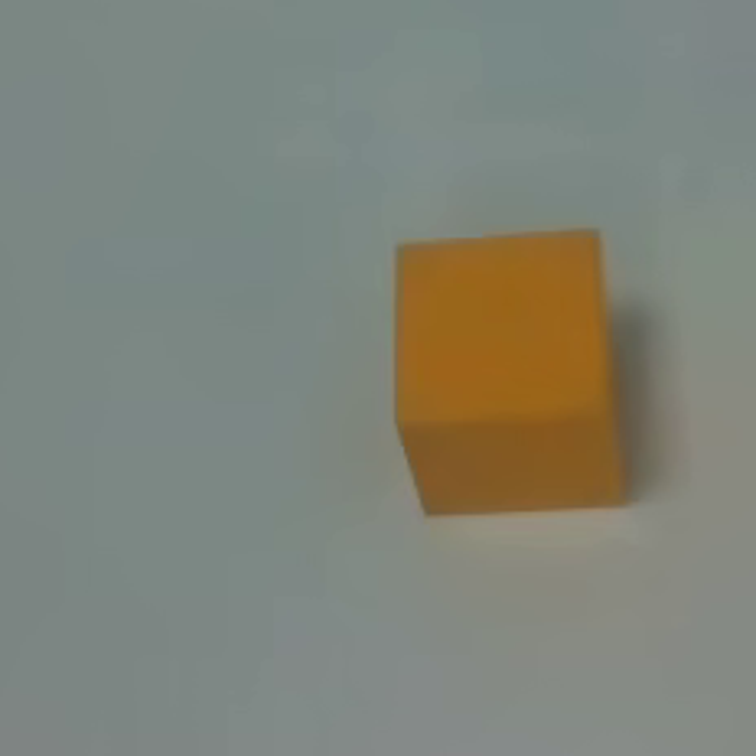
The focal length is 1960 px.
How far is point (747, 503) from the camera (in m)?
0.37
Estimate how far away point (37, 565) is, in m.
0.39
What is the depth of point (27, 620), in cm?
38.7
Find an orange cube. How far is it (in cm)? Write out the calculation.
Location: (509, 395)
Edge pixels: (494, 240), (515, 509)
Apparent span = √((515 - 494)² + (509 - 240)²) = 270 px
True span ≈ 5.2 cm
Distance = focal length × true span / apparent span = 1960 × 5.2 / 270 = 37.7 cm
